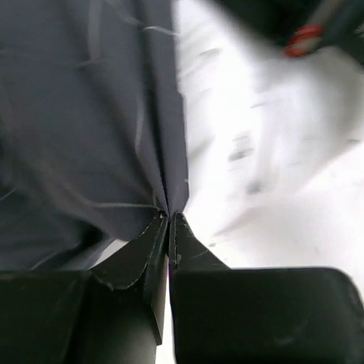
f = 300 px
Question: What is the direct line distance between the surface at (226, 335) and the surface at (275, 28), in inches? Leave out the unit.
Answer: 9.4

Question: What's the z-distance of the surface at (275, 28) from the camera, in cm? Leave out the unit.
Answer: 21.9

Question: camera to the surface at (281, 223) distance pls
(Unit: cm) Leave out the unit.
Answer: 42.7

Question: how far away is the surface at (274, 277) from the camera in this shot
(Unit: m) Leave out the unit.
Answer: 0.033

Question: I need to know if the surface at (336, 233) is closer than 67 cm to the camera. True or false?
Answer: True.

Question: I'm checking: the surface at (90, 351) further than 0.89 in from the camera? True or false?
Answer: True.

